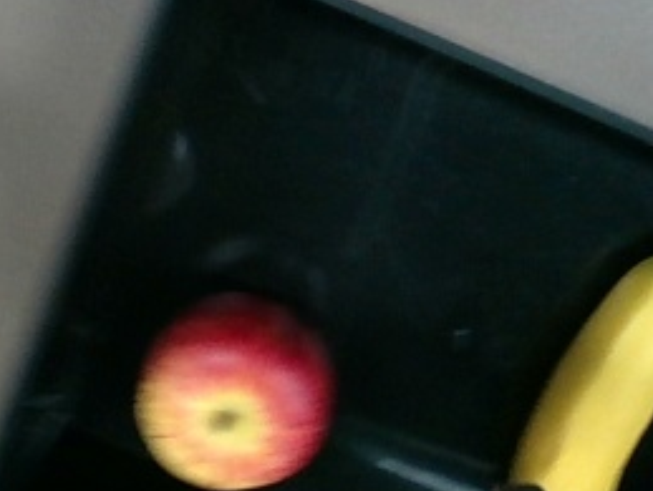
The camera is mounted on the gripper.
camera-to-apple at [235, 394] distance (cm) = 36
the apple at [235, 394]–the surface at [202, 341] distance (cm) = 2
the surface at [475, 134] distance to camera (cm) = 40
